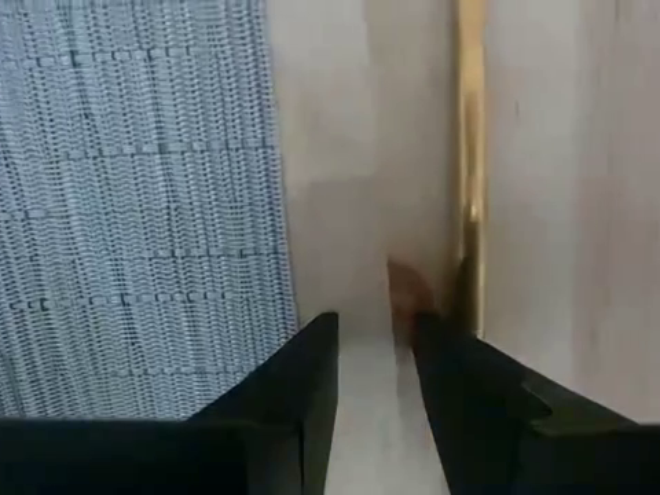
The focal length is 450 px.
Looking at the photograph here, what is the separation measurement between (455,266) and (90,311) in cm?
9.0

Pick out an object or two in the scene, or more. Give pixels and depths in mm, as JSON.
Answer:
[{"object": "gold knife", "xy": [469, 179], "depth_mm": 100}]

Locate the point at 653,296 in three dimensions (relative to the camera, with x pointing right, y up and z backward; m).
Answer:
(0.078, -0.012, -0.106)

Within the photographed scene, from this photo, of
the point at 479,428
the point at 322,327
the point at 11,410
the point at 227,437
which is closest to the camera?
the point at 227,437

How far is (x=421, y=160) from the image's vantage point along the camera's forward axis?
0.327 ft

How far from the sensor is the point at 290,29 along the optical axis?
9.4cm

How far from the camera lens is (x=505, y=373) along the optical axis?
2.82 inches

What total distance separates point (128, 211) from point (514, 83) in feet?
0.299

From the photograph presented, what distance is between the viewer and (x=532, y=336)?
0.357ft

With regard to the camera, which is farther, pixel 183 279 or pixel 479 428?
pixel 183 279

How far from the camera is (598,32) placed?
0.092 m

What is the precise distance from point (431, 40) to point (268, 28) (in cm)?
3.4

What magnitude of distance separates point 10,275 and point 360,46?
0.099m

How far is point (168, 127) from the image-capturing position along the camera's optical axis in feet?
0.324

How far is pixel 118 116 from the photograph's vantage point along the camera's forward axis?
0.323 feet

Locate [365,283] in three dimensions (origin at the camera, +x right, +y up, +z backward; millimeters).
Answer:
(8, -9, -107)

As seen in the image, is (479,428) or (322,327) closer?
(479,428)

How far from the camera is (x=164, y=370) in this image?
0.113 meters
